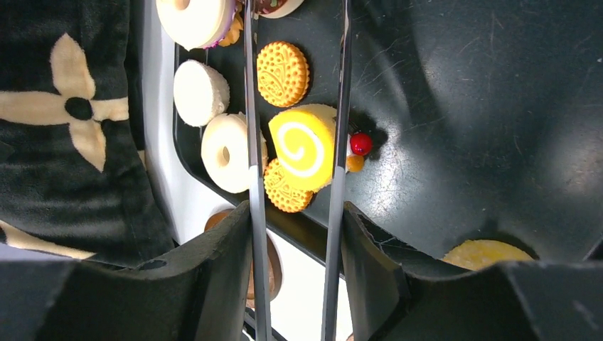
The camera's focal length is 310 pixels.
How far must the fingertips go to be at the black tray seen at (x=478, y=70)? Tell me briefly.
approx 0.122 m
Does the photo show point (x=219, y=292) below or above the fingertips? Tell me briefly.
Point (x=219, y=292) appears below the fingertips in the photo.
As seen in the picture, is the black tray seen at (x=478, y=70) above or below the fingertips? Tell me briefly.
In the picture, the black tray seen at (x=478, y=70) is above the fingertips.
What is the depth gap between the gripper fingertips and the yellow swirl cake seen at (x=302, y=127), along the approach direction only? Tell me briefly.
About 0.068 m along the axis.
